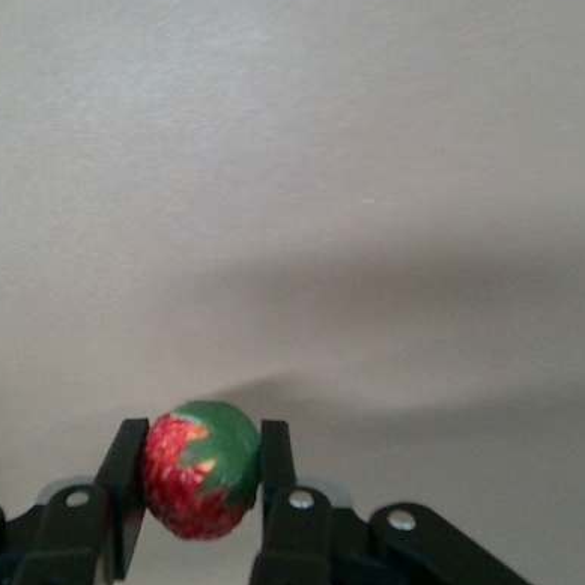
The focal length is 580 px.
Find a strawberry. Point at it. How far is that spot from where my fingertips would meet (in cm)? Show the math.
Where the fingertips would meet: pixel (207, 454), depth ≈ 16.4 cm
Strawberry: pixel (200, 451), depth ≈ 13.6 cm
Forward = object depth − fingertip depth = 13.6 − 16.4 = -2.8 cm
Right of the fingertips ≈ 0.0 cm
Down from the fingertips ≈ -1.1 cm
Straight-line distance = √(forward² + right² + down²) = √((-2.8)² + 0.0² + (-1.1)²) = 3.0 cm
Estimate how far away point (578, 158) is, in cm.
16.9
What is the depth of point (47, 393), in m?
0.20
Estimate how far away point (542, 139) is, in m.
0.17
